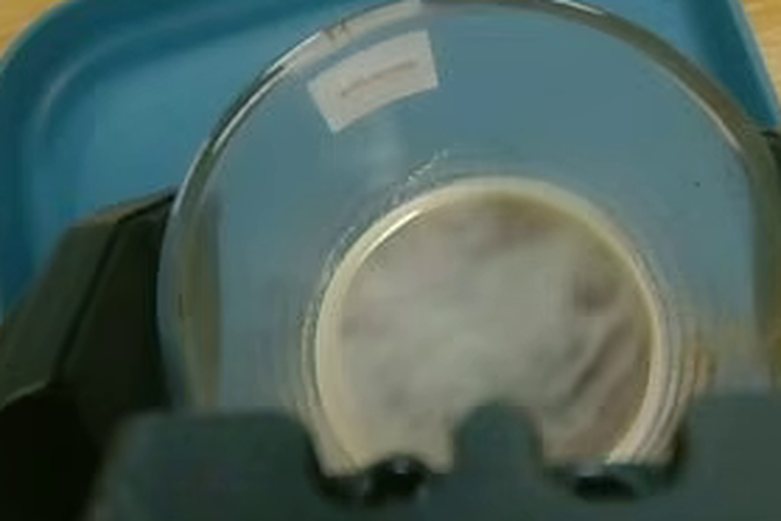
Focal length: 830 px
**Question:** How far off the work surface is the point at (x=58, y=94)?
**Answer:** 0.0 centimeters

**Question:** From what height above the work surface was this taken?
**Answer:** 17.4 centimeters

